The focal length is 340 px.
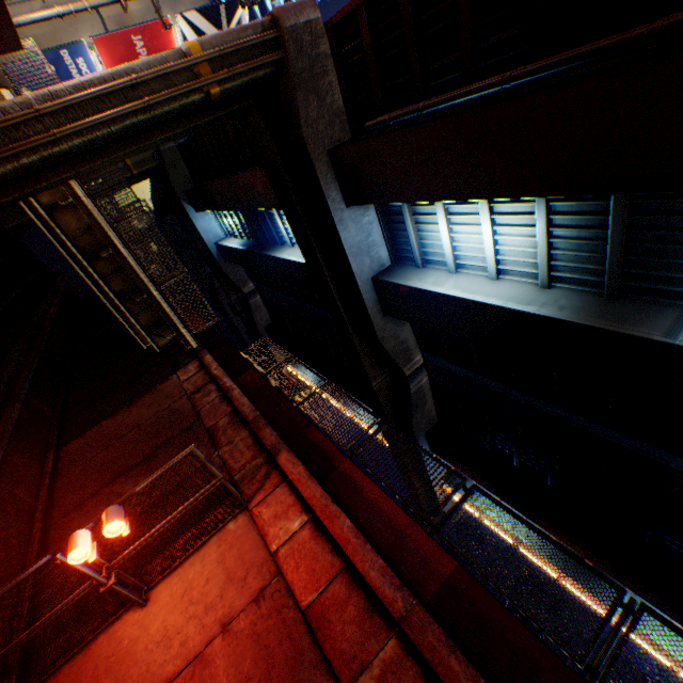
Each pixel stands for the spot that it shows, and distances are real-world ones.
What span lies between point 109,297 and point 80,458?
24.0 feet

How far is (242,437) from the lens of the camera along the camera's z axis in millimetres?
9305

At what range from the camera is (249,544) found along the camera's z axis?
22.2 feet

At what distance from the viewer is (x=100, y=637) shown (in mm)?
6336

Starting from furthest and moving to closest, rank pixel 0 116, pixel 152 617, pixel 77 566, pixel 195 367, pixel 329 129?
1. pixel 195 367
2. pixel 329 129
3. pixel 0 116
4. pixel 152 617
5. pixel 77 566

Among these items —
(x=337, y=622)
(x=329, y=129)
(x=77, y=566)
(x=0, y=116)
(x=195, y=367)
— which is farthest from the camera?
(x=195, y=367)

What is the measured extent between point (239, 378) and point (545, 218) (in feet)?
35.1

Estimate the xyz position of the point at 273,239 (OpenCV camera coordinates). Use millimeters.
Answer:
(-5265, -7918, 26531)

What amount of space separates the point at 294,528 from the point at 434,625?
118 inches

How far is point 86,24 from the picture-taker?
54.7 feet

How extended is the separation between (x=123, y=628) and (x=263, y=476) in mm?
3500

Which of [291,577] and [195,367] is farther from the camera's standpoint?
[195,367]

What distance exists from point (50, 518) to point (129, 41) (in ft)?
75.1

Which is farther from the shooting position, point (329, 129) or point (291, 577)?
point (329, 129)

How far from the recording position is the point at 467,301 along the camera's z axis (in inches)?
461

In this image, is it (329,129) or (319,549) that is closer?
(319,549)

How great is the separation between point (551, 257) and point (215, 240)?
33212 millimetres

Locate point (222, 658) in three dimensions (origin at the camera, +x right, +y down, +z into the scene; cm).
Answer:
(-187, 500, 538)

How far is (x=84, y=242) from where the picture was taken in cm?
1327

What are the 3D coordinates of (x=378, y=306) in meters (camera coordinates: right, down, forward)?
(1.76, -1.66, 16.33)

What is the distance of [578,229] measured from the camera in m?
9.05

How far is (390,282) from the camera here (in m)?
14.7

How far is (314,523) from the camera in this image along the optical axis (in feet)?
21.6
